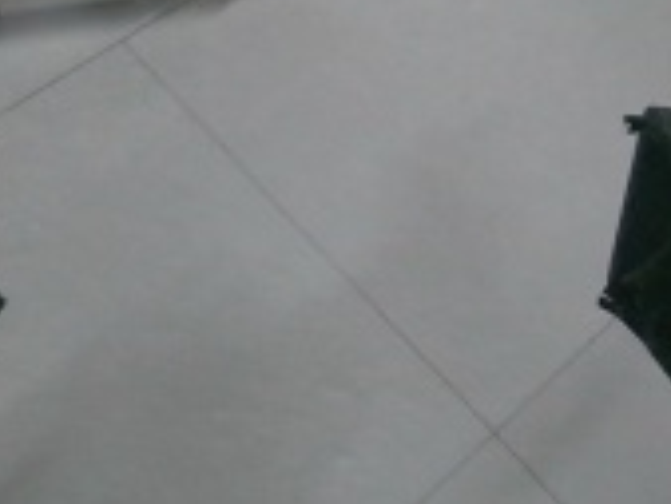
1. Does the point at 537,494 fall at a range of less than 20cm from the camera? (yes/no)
yes
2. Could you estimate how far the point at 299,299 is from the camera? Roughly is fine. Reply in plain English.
The z-distance from the camera to the point at 299,299 is 13cm.
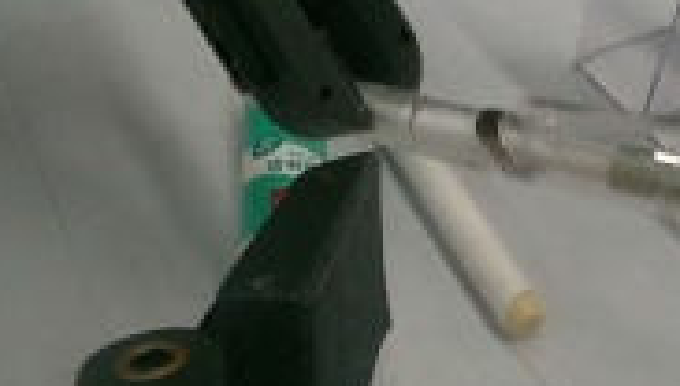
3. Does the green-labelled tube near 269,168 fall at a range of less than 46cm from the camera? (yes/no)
yes
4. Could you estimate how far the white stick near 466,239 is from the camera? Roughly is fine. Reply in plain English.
The z-distance from the camera to the white stick near 466,239 is 23cm.
